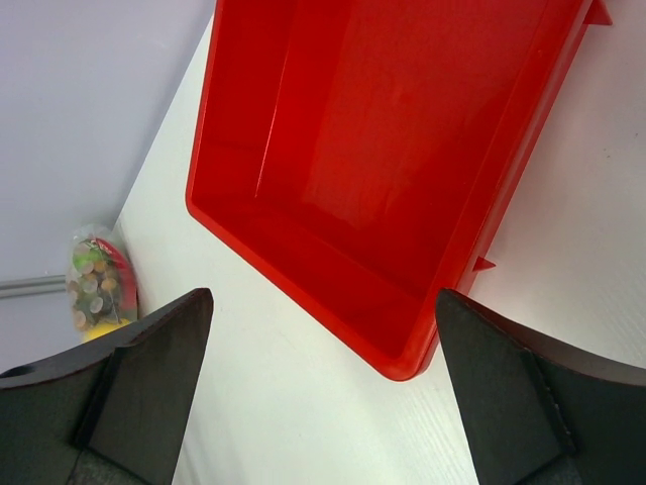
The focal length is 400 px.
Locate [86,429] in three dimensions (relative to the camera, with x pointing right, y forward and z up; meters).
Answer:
(-0.045, 0.073, -0.034)

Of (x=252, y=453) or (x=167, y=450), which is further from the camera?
(x=252, y=453)

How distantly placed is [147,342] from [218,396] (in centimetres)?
48.3

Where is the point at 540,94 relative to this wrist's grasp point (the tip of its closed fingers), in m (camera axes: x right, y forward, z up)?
(0.096, 0.023, 0.086)

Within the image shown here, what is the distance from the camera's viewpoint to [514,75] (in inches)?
9.74

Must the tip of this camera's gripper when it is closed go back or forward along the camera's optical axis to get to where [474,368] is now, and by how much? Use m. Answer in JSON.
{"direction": "back", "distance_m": 0.037}

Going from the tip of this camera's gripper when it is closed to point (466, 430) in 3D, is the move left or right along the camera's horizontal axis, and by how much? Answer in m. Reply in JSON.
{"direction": "right", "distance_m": 0.044}

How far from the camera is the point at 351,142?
342 millimetres

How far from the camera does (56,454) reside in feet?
0.214

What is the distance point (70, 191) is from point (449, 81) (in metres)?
0.649

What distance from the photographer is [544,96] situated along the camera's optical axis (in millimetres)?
176

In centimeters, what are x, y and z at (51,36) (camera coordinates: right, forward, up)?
(-31.0, 44.0, 23.6)

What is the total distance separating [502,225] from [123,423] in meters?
0.242

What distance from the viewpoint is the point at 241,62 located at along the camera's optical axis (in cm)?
36.4

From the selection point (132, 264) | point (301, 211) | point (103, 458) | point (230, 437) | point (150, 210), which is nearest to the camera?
point (103, 458)

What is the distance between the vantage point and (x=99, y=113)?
0.554 metres

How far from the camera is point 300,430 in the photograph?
1.369ft

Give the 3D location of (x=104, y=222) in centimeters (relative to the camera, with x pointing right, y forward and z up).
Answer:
(-44.1, 77.8, 4.8)

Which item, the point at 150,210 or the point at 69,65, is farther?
the point at 150,210

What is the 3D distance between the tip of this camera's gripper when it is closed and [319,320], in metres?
0.126

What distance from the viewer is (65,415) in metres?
0.067

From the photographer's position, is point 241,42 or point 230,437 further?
point 230,437

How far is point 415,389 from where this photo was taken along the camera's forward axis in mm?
314

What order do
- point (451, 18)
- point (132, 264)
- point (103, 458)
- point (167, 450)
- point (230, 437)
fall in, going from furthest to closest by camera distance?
point (132, 264)
point (230, 437)
point (451, 18)
point (167, 450)
point (103, 458)

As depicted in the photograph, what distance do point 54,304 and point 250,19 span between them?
80.7cm

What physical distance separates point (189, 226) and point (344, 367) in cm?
31.8

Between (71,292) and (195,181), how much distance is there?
19.29 inches
